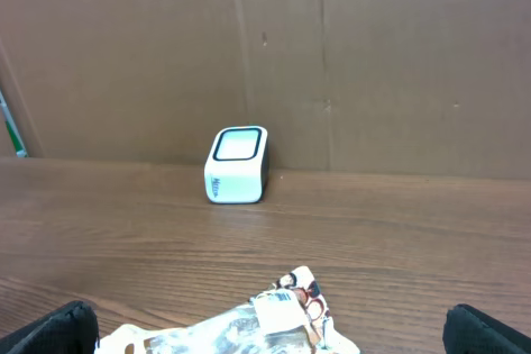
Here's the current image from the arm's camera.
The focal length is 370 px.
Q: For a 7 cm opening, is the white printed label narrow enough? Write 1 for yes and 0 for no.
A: 1
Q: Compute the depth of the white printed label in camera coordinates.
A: 30.9 cm
